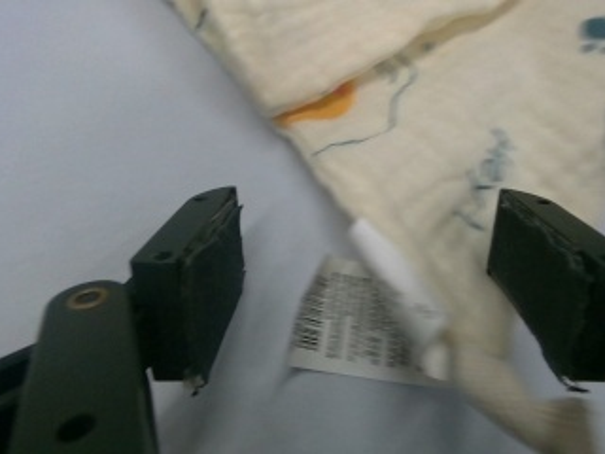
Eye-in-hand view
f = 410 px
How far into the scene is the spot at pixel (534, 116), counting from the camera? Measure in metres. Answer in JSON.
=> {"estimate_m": 0.14}
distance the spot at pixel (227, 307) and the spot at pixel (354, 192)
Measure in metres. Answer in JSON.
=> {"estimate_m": 0.04}
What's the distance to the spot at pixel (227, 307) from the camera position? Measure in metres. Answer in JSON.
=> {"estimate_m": 0.09}
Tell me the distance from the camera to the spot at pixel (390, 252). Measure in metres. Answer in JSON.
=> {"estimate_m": 0.09}
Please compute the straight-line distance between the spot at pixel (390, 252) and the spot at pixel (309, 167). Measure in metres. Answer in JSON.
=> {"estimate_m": 0.04}
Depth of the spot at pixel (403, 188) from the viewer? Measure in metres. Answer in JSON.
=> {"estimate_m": 0.11}
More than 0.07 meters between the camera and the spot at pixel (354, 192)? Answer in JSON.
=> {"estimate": true}
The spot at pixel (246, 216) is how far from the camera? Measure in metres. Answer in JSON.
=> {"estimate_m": 0.12}
